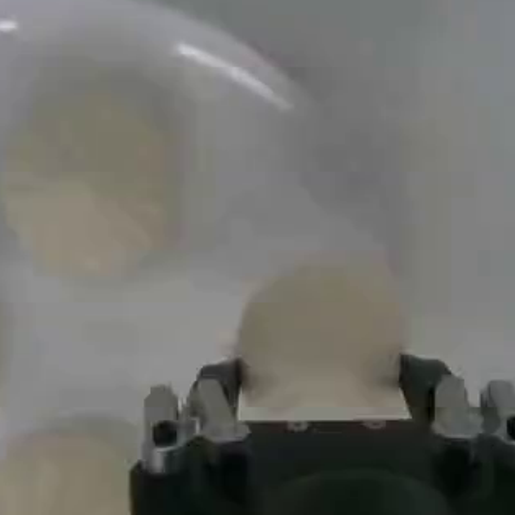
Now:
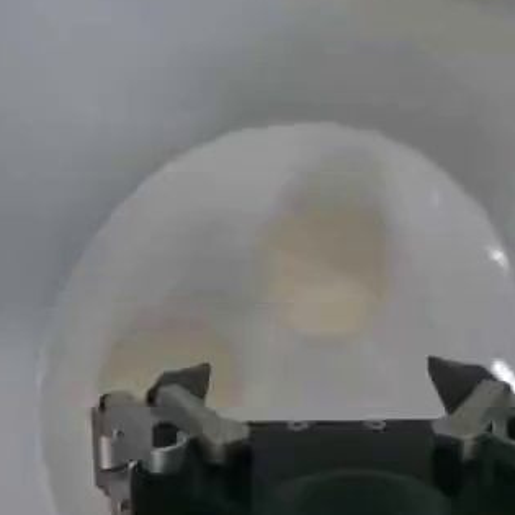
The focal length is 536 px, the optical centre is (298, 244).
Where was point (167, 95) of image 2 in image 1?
out of view
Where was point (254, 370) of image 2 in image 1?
[5, 323]
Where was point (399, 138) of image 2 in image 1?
[187, 14]
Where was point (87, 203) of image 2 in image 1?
out of view
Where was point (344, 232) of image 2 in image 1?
[110, 138]
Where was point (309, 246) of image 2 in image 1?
[63, 158]
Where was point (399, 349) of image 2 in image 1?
[210, 282]
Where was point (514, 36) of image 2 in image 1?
out of view
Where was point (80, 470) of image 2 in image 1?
out of view
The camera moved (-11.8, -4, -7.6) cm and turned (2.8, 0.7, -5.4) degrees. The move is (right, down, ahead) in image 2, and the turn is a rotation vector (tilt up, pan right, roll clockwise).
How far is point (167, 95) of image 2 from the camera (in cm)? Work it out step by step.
Match in image 1: out of view, so can't triangulate
Estimated depth: about 31.4 cm
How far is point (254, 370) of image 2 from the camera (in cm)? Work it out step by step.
Match in image 1: (5, 323)
Lens distortion: small
With the camera's turn undone = (5, 323) rotated by (-2.8, -0.7, 5.4) degrees = (-13, 322)
Disparity in x = -13 - 254 = -267 px
Pixels from centre = -13 - 298 = -311 px
Depth = (focal length * move right - pixels from centre * move ahead) / disparity = (536 * (-11.8) - (-311) * (-7.6)) / (-267) = (-6324.8 - 2363.6) / (-267) = -8688.4 / (-267) = 32.5 cm
